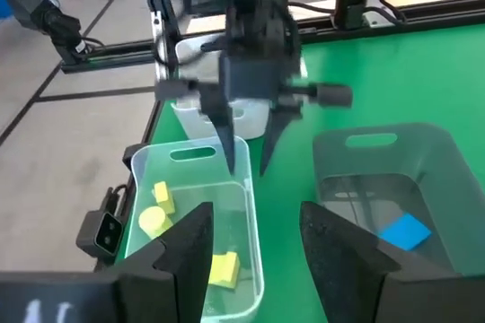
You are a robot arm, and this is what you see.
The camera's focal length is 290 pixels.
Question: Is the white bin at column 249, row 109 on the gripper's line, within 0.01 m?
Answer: no

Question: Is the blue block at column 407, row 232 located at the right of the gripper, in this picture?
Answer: yes

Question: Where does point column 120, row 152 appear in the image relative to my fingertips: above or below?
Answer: above

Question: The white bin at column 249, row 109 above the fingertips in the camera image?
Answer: yes

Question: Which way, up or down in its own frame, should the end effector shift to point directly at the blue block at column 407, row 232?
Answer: down

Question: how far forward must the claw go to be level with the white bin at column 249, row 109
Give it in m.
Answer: 0.282 m

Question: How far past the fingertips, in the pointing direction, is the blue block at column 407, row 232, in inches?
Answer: 6.1 in

